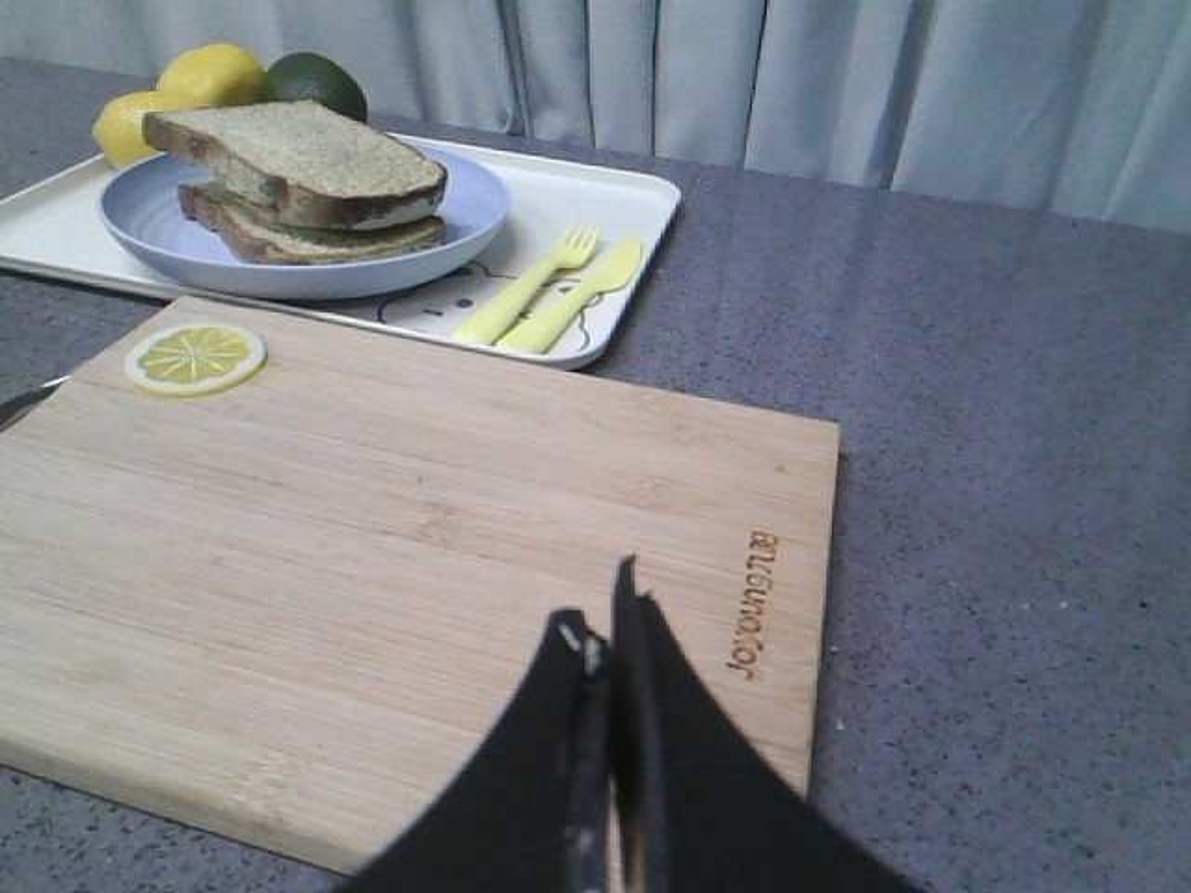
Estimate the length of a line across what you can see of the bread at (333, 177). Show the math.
True span: about 14.7 cm
Edge pixels: (177, 109), (422, 217)
Span in pixels = sqrt((422 - 177)^2 + (217 - 109)^2) = 268 px
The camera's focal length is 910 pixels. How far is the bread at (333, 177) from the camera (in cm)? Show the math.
Distance from the camera = focal length * true span / span in pixels = 910 * 14.7 / 268 = 49.9 cm
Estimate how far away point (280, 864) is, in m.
0.250
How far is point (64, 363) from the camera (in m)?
0.435
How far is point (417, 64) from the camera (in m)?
0.752
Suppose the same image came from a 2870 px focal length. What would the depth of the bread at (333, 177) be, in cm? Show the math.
Distance from the camera = focal length * true span / span in pixels = 2870 * 14.7 / 268 = 157.4 cm
